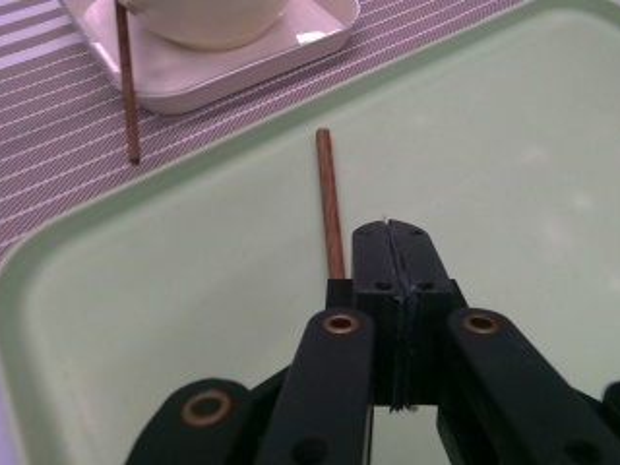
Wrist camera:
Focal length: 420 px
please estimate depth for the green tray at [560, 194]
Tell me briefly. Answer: Measured from the camera, the green tray at [560, 194] is 18.9 centimetres away.
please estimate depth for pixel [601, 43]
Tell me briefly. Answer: Measured from the camera, pixel [601, 43] is 25.5 centimetres away.
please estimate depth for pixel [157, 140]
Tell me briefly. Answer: Measured from the camera, pixel [157, 140] is 22.0 centimetres away.
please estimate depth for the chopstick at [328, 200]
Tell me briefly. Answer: Measured from the camera, the chopstick at [328, 200] is 18.9 centimetres away.
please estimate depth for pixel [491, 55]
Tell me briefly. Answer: Measured from the camera, pixel [491, 55] is 24.9 centimetres away.
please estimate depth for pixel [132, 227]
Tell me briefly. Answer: Measured from the camera, pixel [132, 227] is 18.9 centimetres away.
